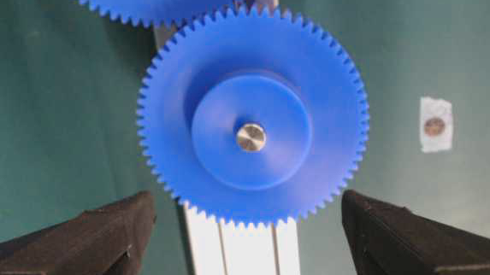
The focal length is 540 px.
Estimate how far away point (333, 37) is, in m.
0.294
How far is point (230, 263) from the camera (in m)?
0.345
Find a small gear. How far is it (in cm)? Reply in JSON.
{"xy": [253, 113], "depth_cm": 17.0}
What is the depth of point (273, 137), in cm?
17.2
